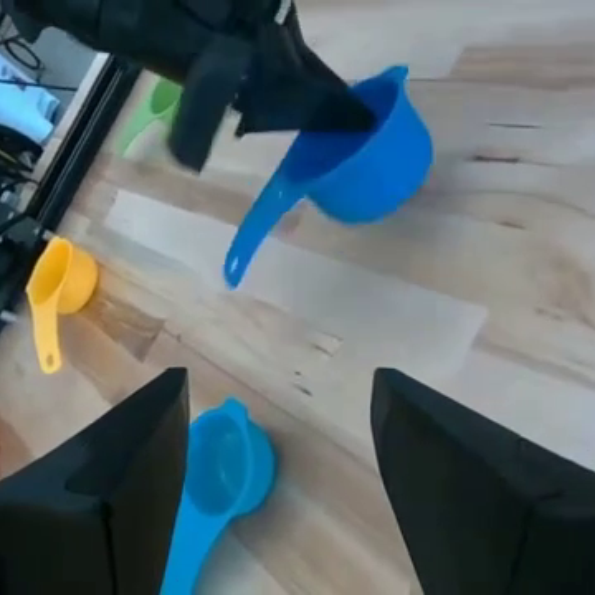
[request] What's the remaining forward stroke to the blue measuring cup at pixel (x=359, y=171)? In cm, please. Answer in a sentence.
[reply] Moving straight along its axis, the tool tip reaches the level of the blue measuring cup at pixel (x=359, y=171) after 17.7 centimetres.
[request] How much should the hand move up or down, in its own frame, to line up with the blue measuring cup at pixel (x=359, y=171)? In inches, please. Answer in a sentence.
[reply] The up/down offset of the blue measuring cup at pixel (x=359, y=171) from the tool axis, in the gripper's frame, is 0.9 inches up.
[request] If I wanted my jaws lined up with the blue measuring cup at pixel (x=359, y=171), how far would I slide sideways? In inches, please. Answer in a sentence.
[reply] The lateral shift required before the jaws line up with the blue measuring cup at pixel (x=359, y=171) is 2.1 inches to the right.
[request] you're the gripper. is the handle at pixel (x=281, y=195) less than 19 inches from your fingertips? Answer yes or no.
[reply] yes
